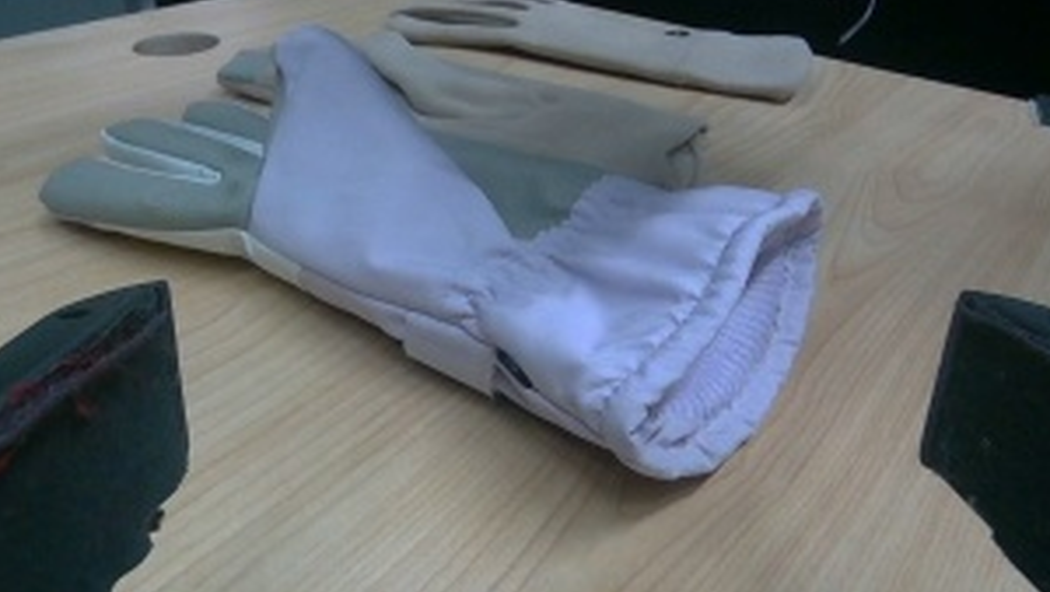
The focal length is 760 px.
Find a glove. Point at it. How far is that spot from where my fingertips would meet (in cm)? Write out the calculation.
Where the fingertips would meet: pixel (548, 338), depth: about 11.4 cm
Glove: pixel (754, 68), depth: about 39.7 cm
Ahead = object depth - fingertip depth = 39.7 - 11.4 = 28.3 cm
Right of the fingertips: about 13.2 cm
Down from the fingertips: about -12.3 cm
Distance = sqrt(ahead^2 + right^2 + down^2) = sqrt(28.3^2 + 13.2^2 + (-12.3)^2) = 33.6 cm
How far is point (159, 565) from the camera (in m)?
0.153
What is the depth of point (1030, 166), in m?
0.326
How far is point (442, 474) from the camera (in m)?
0.175
